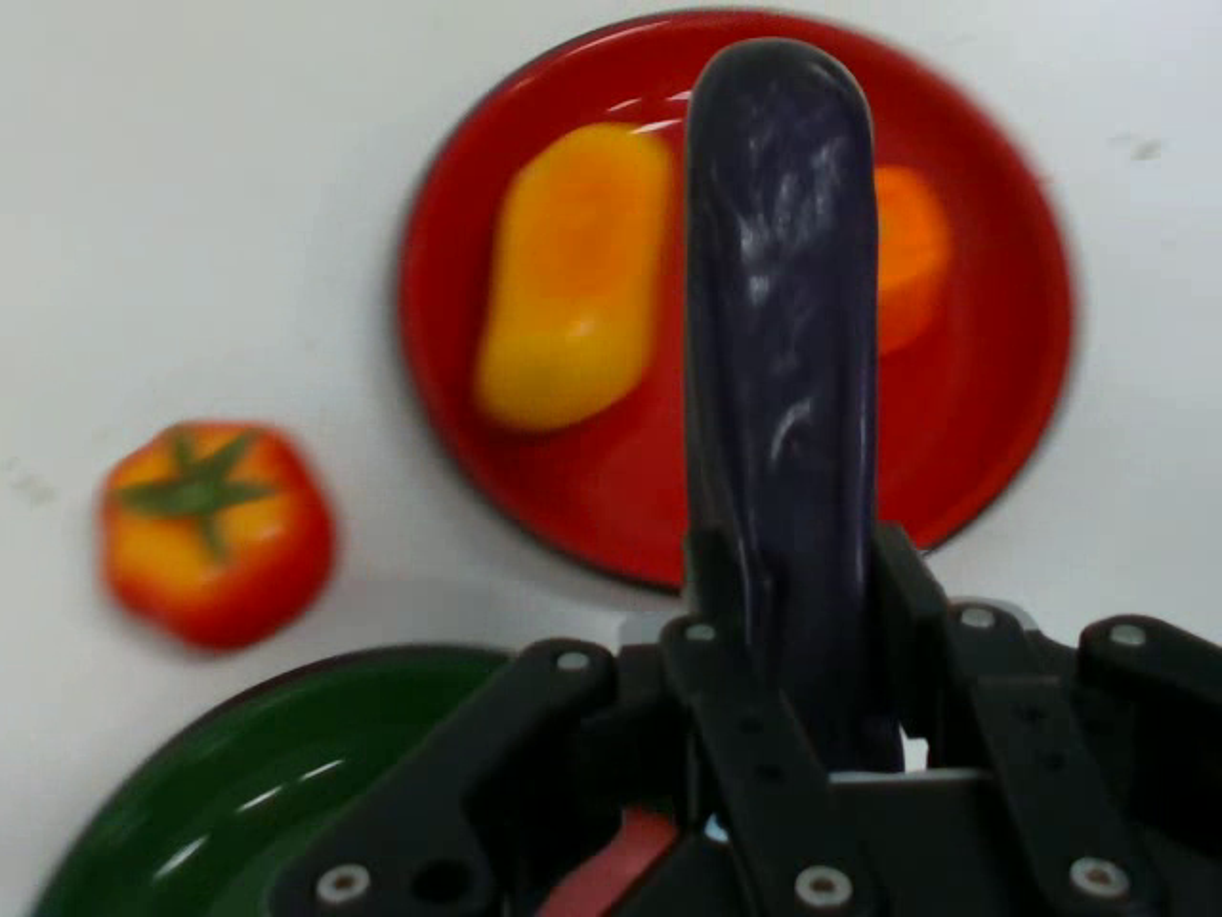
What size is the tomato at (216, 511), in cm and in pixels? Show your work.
True span ~ 7.9 cm
Edge pixels: (216, 423), (216, 650)
Apparent span = 650 - 423 = 227 px
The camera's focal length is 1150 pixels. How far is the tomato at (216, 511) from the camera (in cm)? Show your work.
Depth = focal length * true span / apparent span = 1150 * 7.9 / 227 = 40.0 cm
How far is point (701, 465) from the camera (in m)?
0.18
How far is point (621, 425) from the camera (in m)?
0.43
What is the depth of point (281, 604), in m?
0.38
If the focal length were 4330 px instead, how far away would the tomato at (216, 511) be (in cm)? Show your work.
Depth = focal length * true span / apparent span = 4330 * 7.9 / 227 = 150.7 cm
